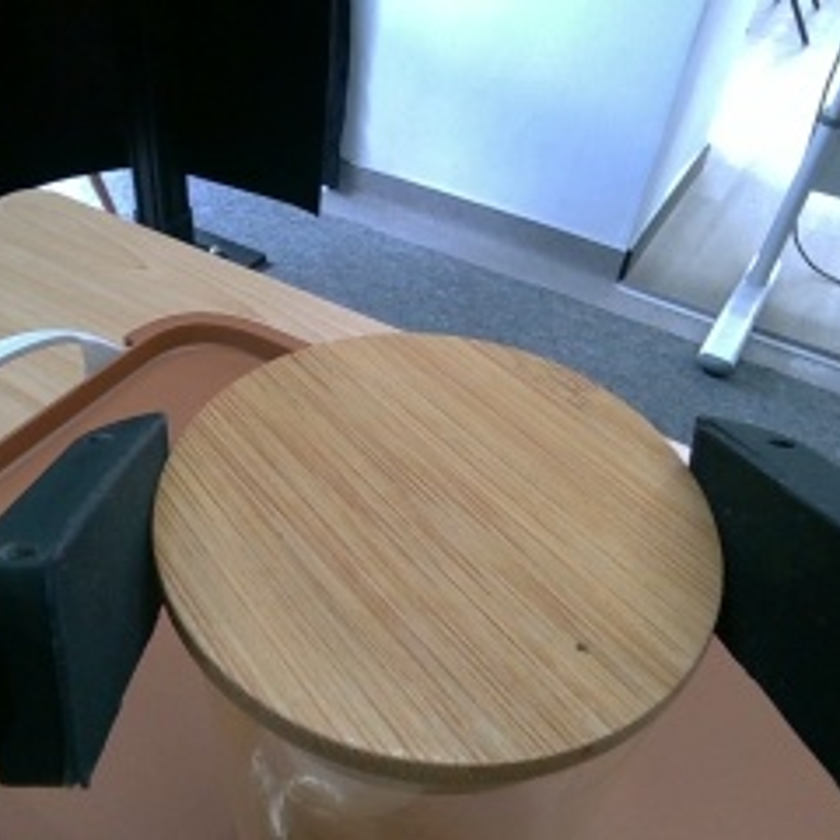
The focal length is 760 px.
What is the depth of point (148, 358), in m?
0.266
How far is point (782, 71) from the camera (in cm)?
295.6
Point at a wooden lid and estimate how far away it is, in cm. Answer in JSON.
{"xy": [439, 554], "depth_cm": 7.4}
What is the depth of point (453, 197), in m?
1.858
